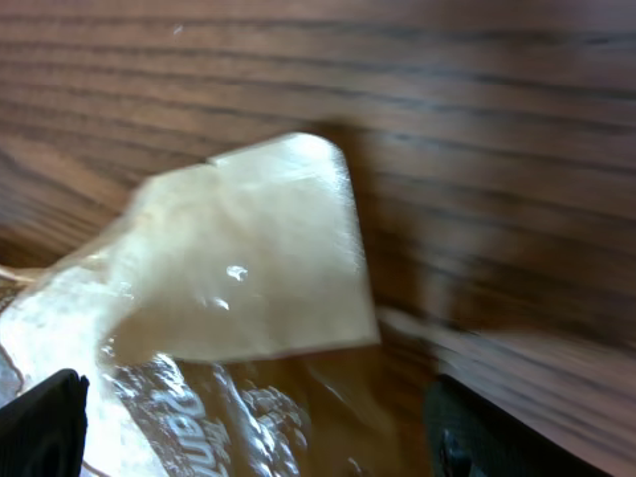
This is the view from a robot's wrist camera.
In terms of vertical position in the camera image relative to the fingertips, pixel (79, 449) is further down.
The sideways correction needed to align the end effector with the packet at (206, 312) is 1.7 centimetres to the left.
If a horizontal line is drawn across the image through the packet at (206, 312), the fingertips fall below it.
